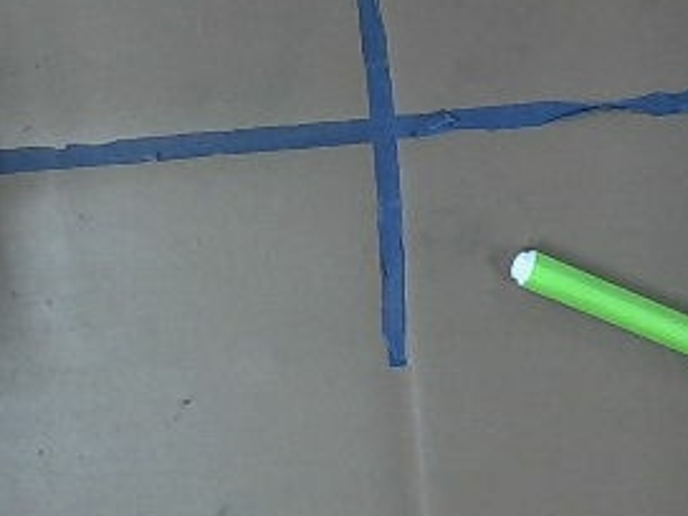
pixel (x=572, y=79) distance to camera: 47.5 centimetres
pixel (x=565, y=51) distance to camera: 47.3 centimetres
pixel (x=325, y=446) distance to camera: 50.7 centimetres
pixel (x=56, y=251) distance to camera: 49.6 centimetres
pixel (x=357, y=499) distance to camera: 51.1 centimetres
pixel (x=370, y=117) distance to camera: 48.1 centimetres
